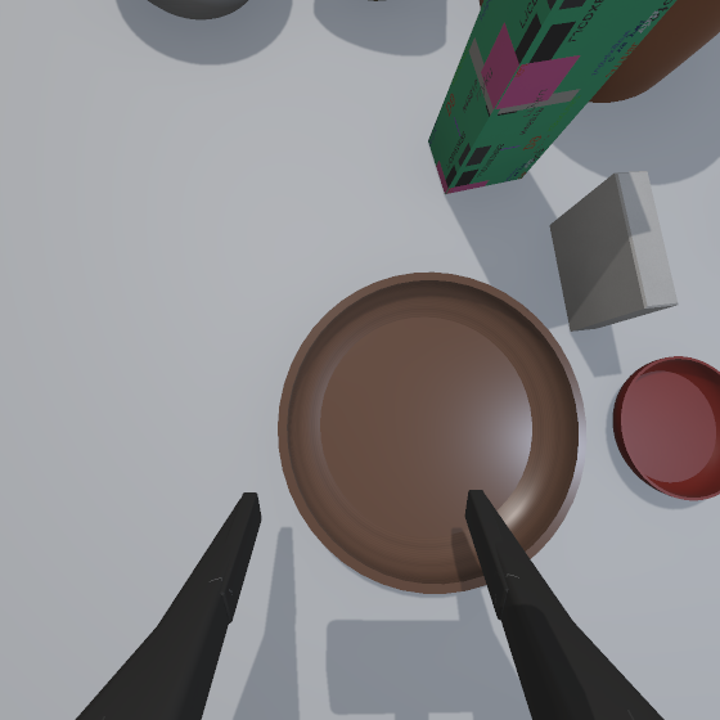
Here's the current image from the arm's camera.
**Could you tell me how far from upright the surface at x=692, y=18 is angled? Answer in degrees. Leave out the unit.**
4

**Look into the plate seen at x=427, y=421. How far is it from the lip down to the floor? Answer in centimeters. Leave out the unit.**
1.5

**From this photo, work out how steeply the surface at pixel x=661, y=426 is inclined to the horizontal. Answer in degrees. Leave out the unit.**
0

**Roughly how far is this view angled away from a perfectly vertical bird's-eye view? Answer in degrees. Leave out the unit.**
9

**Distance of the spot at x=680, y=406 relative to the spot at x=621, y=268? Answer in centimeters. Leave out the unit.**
9.3

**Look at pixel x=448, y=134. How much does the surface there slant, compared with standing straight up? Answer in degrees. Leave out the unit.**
0

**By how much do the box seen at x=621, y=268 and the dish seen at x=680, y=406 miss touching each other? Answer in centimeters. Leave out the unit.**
2.6

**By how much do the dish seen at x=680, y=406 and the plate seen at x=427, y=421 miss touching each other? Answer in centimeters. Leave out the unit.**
2.1

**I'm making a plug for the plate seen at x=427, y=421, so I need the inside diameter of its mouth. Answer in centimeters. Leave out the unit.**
13.5

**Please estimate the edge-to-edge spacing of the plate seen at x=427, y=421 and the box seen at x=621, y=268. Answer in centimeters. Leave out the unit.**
2.1

